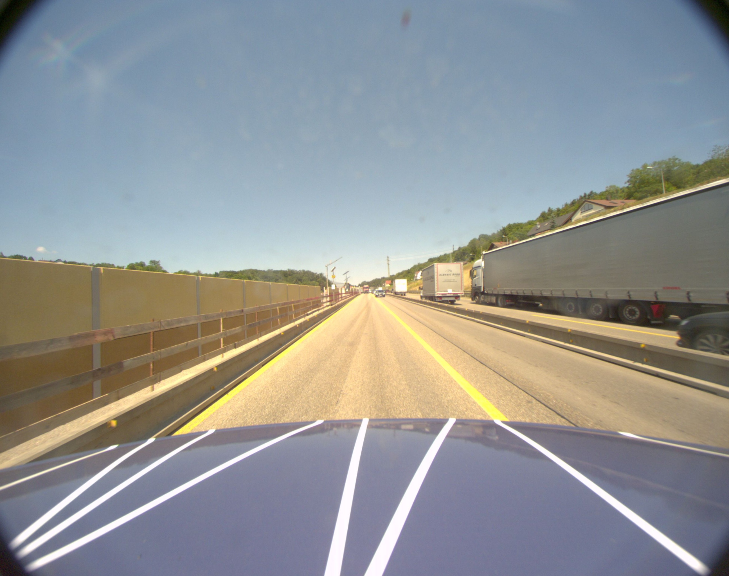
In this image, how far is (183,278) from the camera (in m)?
12.4

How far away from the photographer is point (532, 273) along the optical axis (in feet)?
45.0

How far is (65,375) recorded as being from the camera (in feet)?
24.4

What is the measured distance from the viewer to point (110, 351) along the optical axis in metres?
3.44

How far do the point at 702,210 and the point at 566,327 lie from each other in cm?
464

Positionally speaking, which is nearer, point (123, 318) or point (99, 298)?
point (99, 298)

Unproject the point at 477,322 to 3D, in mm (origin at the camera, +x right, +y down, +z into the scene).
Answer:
(4587, 1296, 10553)

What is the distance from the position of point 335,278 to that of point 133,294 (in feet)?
49.3

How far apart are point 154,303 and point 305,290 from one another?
2540 cm

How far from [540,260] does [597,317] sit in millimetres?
3898

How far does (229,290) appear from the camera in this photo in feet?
54.0

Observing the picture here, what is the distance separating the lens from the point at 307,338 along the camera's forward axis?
29.7ft

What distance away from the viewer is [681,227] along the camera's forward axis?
7182mm

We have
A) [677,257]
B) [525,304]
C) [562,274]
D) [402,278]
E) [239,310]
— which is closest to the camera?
[677,257]

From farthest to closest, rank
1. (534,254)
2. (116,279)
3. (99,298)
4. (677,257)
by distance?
(534,254)
(116,279)
(99,298)
(677,257)

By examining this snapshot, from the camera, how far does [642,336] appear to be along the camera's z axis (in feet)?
6.75

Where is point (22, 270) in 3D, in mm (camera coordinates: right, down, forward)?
(-8964, -539, 6681)

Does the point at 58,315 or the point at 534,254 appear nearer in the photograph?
the point at 58,315

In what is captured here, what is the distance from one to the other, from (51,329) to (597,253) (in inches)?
712

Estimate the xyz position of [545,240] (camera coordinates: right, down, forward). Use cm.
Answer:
(883, -247, 1261)

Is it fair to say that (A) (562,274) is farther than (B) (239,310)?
No

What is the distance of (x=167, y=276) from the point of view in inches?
453

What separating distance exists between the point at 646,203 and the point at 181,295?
52.2 m
